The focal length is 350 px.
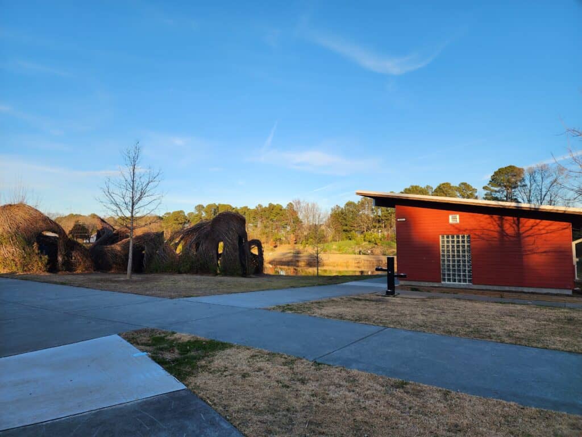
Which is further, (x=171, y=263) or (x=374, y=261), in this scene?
(x=374, y=261)

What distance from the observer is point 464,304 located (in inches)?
396

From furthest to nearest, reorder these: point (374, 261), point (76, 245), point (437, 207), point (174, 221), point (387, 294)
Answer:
point (174, 221) > point (374, 261) > point (76, 245) > point (437, 207) > point (387, 294)

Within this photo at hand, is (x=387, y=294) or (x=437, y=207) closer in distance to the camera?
(x=387, y=294)

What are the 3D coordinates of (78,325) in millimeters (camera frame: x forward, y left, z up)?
(6336, 3841, -1934)

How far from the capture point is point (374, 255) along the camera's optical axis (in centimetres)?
4212

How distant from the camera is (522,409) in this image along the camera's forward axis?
3262 millimetres

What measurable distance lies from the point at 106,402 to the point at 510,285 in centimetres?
1379

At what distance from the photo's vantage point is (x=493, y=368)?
4.39 metres

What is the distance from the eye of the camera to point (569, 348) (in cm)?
531

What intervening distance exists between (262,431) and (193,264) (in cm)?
1700

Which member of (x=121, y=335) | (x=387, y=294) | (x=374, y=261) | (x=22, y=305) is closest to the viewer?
(x=121, y=335)

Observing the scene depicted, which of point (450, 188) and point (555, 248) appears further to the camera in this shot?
point (450, 188)

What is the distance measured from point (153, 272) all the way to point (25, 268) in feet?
18.9

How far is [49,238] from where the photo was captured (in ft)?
60.3

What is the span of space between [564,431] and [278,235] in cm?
5645

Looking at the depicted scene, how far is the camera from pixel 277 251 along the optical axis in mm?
51656

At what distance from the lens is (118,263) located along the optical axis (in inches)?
789

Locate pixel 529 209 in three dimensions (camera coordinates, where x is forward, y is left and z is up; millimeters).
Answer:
(12305, -8377, 309)

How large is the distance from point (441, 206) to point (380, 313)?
8218 mm

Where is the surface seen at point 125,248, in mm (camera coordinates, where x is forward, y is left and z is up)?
(19891, 9387, -1691)

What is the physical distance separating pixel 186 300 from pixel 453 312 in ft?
22.4

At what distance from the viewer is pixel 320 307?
8.83 m
